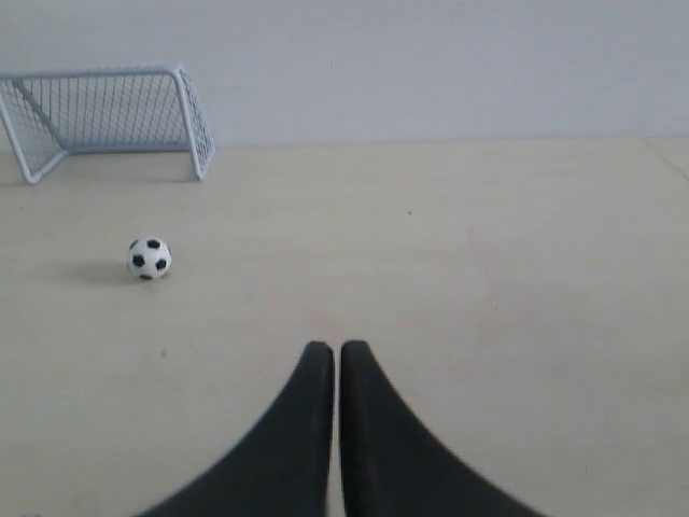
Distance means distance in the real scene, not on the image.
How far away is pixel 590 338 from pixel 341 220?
246 mm

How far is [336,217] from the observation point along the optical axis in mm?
533

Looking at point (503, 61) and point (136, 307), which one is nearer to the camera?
point (136, 307)

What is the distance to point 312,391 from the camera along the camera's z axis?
3.60 inches

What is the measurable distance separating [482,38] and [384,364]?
0.407 meters

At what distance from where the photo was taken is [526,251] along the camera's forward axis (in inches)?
18.56

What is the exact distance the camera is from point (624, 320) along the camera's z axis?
1.300ft

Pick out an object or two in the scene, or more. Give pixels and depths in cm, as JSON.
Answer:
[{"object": "goal", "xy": [107, 113], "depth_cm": 64.8}, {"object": "soccer ball", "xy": [149, 256], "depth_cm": 43.7}]

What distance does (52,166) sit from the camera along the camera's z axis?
2.124 ft

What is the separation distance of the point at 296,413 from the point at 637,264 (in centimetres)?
44.7

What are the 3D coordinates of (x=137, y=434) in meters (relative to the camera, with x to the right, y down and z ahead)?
(-0.126, 0.122, 0.329)

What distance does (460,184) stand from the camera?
57.9 cm

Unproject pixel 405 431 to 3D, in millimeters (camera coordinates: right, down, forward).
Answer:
(9, 29, 80)

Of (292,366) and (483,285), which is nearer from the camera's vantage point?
(292,366)

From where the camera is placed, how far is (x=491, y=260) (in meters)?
0.463

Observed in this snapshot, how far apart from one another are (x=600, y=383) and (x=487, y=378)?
7.1cm

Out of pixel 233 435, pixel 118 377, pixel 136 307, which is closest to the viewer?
pixel 233 435

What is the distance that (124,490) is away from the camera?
299 millimetres
